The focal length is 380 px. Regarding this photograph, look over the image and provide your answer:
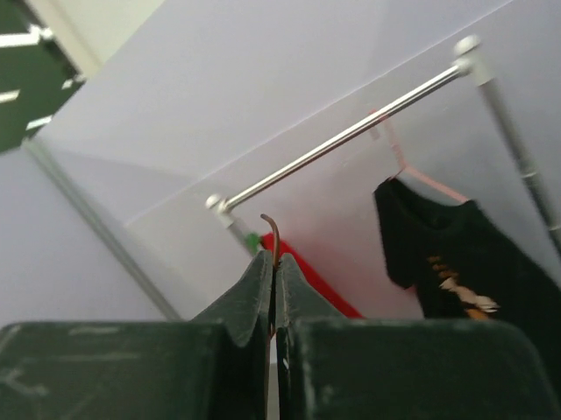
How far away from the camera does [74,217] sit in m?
1.082

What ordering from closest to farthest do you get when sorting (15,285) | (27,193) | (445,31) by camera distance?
(445,31), (15,285), (27,193)

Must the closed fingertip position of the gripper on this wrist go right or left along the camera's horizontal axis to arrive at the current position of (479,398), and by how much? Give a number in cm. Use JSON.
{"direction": "right", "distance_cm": 1.9}

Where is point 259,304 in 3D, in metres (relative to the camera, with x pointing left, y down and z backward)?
(0.005, 0.023, -0.092)

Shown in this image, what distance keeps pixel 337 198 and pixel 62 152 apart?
77.9 cm

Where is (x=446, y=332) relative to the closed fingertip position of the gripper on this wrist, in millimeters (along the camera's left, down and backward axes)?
(-18, -9, 115)

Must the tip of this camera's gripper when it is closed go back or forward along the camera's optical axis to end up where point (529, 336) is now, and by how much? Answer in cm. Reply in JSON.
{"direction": "forward", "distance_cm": 28.7}

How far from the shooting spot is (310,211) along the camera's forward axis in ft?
2.890

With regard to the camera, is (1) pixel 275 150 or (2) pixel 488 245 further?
(1) pixel 275 150

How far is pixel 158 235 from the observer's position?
1.085 metres

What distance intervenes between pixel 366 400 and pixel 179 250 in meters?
1.099

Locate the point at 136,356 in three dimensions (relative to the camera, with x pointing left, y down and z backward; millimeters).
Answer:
(12, 13, -32)

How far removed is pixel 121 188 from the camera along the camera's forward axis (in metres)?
1.048

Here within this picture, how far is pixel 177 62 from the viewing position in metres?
0.827

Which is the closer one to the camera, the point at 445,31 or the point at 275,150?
the point at 445,31

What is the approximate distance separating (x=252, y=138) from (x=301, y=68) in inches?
7.38

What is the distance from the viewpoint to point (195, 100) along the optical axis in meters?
0.853

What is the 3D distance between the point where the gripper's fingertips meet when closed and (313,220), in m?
0.745

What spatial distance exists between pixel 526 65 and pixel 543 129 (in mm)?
116

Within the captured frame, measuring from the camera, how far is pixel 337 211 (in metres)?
0.859

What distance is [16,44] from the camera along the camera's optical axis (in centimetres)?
129.1

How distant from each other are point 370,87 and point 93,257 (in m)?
0.877

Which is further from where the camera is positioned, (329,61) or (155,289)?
(155,289)

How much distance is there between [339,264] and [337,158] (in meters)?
0.270

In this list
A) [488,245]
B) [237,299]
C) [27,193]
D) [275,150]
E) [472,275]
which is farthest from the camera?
[27,193]

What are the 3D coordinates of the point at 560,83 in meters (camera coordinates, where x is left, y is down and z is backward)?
(-0.455, -0.206, -0.612)

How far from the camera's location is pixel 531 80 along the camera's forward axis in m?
0.624
